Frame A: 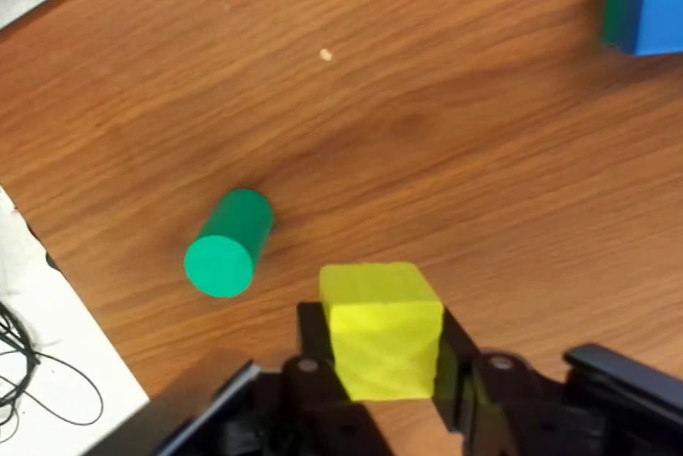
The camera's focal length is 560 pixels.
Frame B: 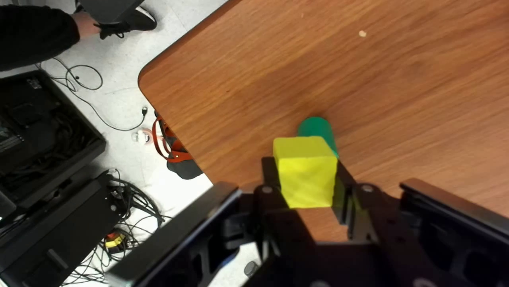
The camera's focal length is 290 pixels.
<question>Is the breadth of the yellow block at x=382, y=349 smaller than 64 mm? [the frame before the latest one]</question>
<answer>yes</answer>
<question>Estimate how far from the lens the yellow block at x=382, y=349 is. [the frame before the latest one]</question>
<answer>150 mm</answer>
